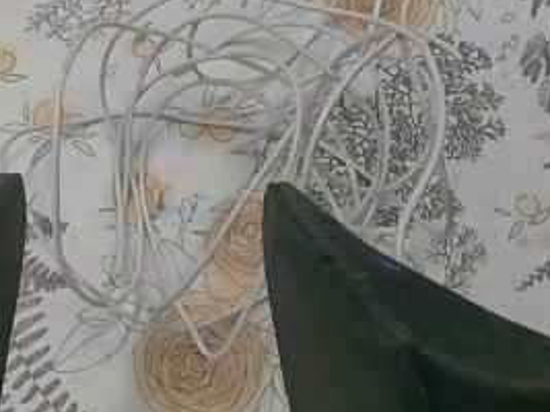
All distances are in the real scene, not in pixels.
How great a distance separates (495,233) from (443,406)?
216 millimetres

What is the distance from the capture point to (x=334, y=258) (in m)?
0.106

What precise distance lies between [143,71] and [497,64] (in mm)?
125

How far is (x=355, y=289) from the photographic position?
3.77 inches

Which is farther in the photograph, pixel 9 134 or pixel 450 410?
pixel 9 134

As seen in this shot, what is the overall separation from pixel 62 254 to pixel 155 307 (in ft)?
0.116

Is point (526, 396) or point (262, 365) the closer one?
point (526, 396)

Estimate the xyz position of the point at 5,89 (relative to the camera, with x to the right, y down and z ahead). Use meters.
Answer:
(-0.097, -0.041, 0.279)

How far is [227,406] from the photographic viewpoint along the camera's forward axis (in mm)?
249

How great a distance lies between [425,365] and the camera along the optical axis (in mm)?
71

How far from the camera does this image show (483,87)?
0.291m

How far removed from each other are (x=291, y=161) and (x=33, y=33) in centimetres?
10.6

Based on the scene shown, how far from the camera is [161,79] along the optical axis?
0.932ft

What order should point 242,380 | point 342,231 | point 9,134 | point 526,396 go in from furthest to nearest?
point 9,134
point 242,380
point 342,231
point 526,396

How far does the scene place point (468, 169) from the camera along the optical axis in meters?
0.280

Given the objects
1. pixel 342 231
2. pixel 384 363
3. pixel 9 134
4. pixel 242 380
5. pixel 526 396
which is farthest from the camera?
pixel 9 134

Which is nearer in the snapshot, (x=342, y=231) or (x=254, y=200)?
(x=342, y=231)

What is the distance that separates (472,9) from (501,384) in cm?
26.5

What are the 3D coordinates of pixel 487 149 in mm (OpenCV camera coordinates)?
(70, -20, 282)

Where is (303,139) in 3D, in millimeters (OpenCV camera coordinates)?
(9, -23, 280)

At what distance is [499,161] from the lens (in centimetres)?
28.1

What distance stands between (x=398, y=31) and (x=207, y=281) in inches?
4.49

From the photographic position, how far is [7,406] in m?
0.244
